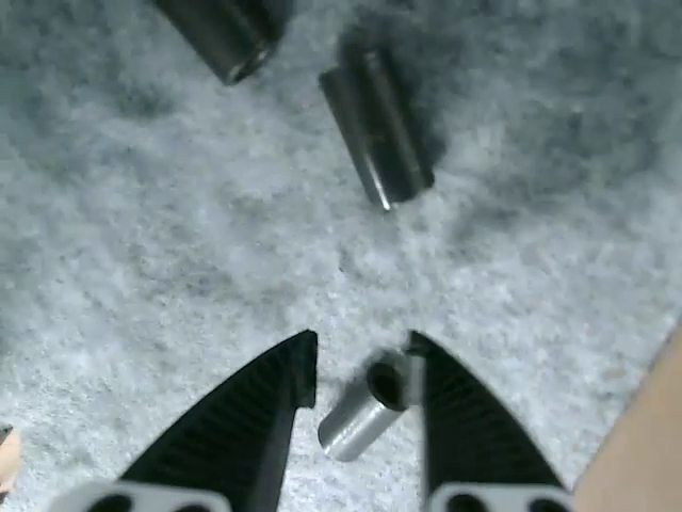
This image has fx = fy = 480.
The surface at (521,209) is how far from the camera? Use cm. Approximately 12.7 centimeters
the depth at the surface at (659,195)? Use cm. Approximately 11.9 centimeters
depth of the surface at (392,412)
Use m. Approximately 0.150 meters
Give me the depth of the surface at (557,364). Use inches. Approximately 5.7 inches
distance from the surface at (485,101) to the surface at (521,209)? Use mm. Approximately 30 millimeters
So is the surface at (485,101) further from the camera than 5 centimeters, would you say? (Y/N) Y
